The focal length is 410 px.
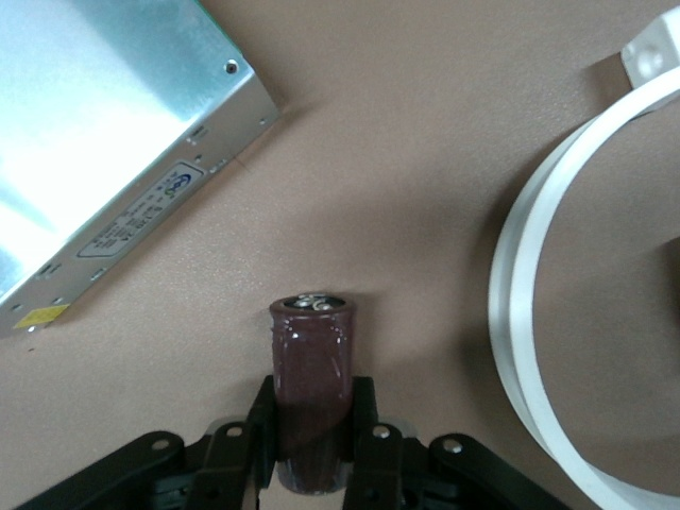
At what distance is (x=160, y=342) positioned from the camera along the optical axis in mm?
163

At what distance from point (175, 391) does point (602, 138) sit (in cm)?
17.8

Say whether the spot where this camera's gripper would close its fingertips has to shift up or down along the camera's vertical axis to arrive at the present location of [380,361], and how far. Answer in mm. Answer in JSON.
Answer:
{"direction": "up", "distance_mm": 23}

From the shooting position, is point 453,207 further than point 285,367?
Yes

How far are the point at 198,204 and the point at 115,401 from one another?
86 mm

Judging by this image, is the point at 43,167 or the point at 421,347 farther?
the point at 421,347

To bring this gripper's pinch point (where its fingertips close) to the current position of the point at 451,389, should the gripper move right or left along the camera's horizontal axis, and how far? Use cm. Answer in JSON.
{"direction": "right", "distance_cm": 5.2}

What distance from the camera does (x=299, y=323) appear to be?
0.128m

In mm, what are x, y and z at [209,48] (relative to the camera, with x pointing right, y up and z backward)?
(-39, 62, -120)

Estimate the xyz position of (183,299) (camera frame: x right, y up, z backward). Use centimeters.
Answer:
(-6.3, -1.6, -16.2)

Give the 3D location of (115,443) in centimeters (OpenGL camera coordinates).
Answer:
(-9.2, -7.4, -16.5)

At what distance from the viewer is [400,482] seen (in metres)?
0.090

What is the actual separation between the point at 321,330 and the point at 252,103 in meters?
0.077

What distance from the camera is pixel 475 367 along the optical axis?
157 millimetres

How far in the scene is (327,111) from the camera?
6.22 inches

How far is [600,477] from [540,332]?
0.054 metres

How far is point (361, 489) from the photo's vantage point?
0.286ft

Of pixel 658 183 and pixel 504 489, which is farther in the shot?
pixel 658 183

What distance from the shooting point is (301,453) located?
5.20 inches

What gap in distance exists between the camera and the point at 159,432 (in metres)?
0.114

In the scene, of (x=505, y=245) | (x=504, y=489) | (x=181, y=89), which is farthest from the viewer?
(x=505, y=245)

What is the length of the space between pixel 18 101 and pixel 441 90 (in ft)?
0.460

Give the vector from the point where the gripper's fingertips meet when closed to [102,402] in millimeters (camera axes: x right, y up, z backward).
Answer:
(-87, 5, 0)

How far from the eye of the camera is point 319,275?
160 millimetres

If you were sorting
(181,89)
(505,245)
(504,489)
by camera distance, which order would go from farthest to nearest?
(505,245) → (181,89) → (504,489)

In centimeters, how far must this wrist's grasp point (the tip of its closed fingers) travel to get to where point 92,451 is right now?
9.2

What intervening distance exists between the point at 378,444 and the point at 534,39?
15.3 centimetres
